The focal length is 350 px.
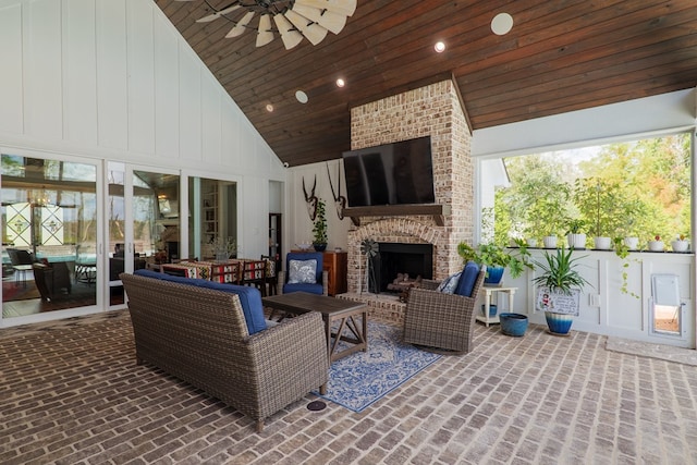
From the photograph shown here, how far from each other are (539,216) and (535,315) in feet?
4.43

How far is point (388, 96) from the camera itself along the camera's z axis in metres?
5.26

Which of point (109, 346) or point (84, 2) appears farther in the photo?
point (84, 2)

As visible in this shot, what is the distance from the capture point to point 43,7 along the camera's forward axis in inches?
185

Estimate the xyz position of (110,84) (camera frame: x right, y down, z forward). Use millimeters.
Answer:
(-3560, -2216, 5309)

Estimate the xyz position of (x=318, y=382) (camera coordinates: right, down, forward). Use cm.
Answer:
(-22, 113, 266)

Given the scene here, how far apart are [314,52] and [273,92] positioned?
1367 mm

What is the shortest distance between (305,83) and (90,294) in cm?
458

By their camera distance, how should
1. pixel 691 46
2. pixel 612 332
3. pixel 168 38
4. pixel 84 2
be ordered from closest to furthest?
pixel 691 46
pixel 612 332
pixel 84 2
pixel 168 38

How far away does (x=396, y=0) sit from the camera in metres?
3.96

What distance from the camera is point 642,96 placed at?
3988mm

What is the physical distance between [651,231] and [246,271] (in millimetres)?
5511

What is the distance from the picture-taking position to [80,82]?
5.02 m

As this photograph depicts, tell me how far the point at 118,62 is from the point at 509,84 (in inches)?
222

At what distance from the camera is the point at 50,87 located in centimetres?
476

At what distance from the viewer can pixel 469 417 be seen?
7.93 feet

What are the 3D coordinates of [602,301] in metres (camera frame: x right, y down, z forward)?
(3.08, 0.83, 4.29)

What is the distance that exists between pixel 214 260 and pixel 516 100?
17.0 feet

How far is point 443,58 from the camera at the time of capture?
4.41m

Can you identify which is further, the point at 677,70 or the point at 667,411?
the point at 677,70

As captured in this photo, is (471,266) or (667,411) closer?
(667,411)

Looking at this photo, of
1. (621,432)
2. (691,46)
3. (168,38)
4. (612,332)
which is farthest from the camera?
(168,38)

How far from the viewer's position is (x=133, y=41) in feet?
18.3
